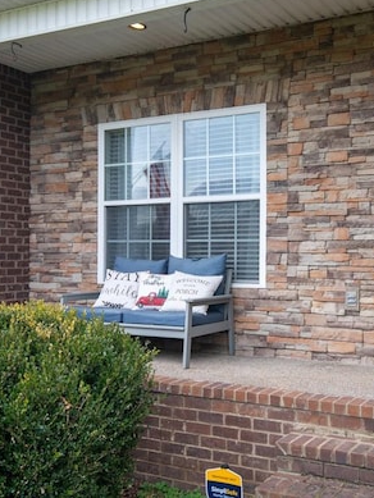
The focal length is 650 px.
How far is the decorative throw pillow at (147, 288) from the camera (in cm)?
506.6
